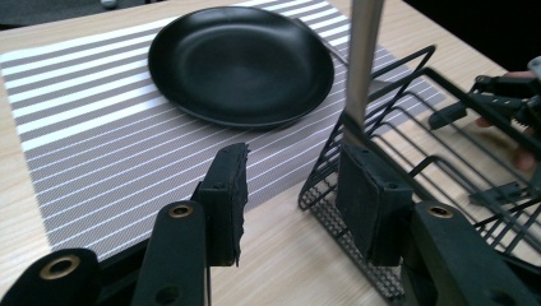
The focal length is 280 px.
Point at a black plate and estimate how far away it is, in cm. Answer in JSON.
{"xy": [241, 66], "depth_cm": 33.6}
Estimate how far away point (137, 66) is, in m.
0.327
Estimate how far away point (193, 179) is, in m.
0.255
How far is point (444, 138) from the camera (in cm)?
32.0
